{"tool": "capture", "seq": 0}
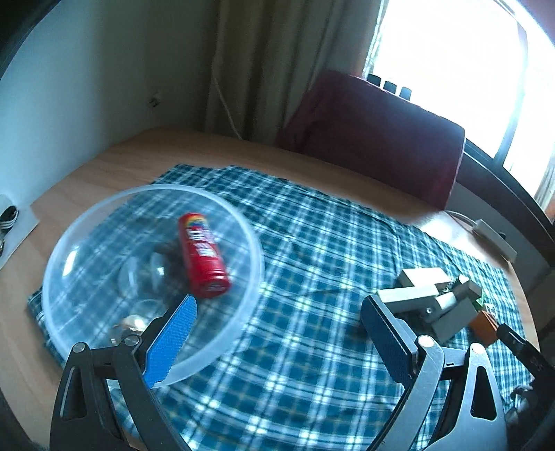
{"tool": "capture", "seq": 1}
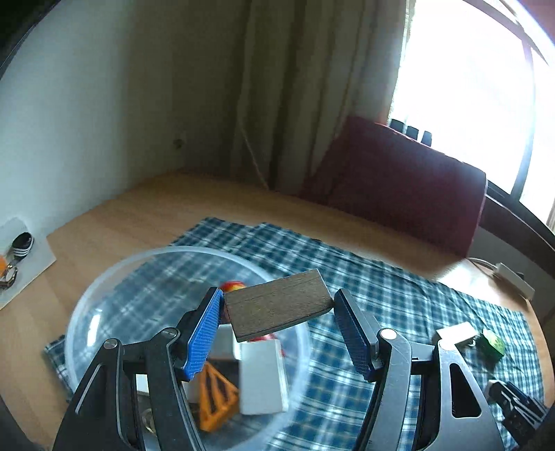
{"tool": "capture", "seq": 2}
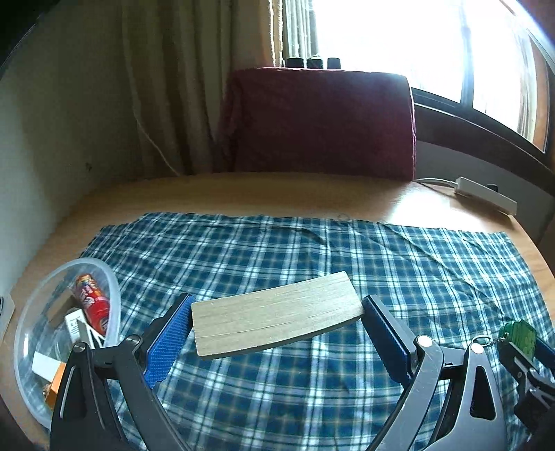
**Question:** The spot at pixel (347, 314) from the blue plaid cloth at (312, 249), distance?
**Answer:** Around 131 millimetres

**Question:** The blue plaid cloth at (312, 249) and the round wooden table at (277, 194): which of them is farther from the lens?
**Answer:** The round wooden table

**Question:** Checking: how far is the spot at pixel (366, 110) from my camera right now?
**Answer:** Around 344 millimetres

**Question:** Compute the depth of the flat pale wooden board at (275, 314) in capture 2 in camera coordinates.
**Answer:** Around 97 millimetres

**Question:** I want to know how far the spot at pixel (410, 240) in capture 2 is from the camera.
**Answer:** Around 219 millimetres

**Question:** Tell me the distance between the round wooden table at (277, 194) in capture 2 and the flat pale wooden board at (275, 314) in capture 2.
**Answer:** Around 255 millimetres

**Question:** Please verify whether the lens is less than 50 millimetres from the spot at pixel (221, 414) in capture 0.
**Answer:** No

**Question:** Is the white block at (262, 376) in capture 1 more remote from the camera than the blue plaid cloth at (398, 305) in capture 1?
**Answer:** No

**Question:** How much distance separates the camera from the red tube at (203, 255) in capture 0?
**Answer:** Around 173 millimetres

